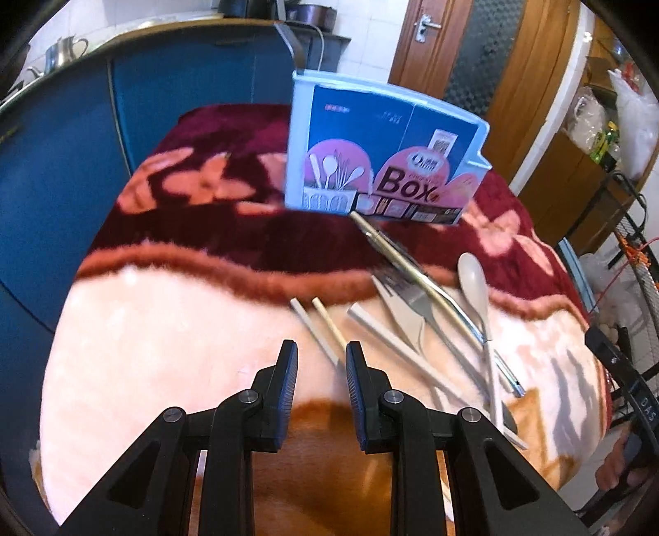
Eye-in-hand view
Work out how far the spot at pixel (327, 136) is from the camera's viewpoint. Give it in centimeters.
15.5
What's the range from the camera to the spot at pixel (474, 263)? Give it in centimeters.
18.8
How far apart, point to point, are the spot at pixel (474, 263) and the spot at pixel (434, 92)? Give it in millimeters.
1313
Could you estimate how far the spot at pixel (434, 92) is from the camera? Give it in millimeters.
956
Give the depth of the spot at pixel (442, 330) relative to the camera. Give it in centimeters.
16.1
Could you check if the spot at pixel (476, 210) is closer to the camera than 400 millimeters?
yes
